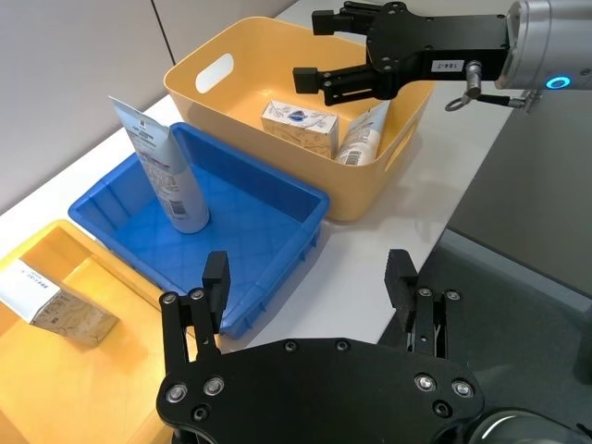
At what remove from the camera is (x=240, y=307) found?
12.78 inches

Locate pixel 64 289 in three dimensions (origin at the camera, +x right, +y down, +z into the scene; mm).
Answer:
(-200, 58, 313)

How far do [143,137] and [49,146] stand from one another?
0.262 meters

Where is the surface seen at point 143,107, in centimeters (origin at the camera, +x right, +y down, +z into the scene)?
(-24.8, -18.8, 59.2)

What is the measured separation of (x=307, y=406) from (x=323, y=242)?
0.349m

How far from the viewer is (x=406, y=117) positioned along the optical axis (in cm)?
48.3

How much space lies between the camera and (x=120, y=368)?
0.366 m

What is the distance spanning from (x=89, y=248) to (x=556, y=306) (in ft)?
4.560

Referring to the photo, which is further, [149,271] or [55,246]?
[55,246]

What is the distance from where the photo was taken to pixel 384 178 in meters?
0.443

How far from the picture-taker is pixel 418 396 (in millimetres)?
100

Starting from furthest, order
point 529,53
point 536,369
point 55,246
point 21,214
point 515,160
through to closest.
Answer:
point 536,369, point 515,160, point 21,214, point 55,246, point 529,53

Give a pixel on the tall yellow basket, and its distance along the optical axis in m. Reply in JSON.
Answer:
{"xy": [231, 98], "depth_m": 0.546}

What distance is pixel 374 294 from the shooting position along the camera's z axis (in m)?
0.403

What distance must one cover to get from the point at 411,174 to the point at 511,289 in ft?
3.237

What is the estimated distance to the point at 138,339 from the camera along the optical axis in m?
0.381

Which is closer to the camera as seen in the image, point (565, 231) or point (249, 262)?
point (249, 262)

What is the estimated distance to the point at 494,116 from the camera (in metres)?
0.562
